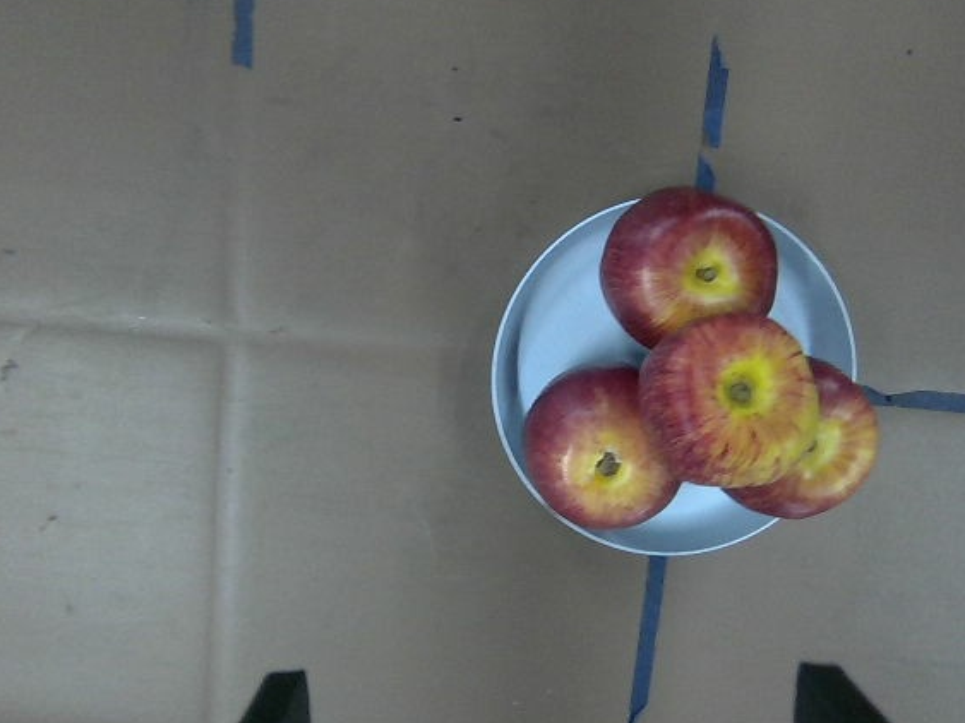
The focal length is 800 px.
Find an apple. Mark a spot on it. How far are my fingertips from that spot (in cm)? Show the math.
Where the fingertips would meet: pixel (547, 688), depth ≈ 16.0 cm
Apple: pixel (688, 254), depth ≈ 33.9 cm
Ahead = object depth - fingertip depth = 33.9 - 16.0 = 17.9 cm
Right of the fingertips ≈ 7.3 cm
Down from the fingertips ≈ -12.1 cm
Distance = sqrt(ahead^2 + right^2 + down^2) = sqrt(17.9^2 + 7.3^2 + (-12.1)^2) = 22.8 cm
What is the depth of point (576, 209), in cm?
40.5
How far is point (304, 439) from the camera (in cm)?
42.2
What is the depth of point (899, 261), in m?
0.410
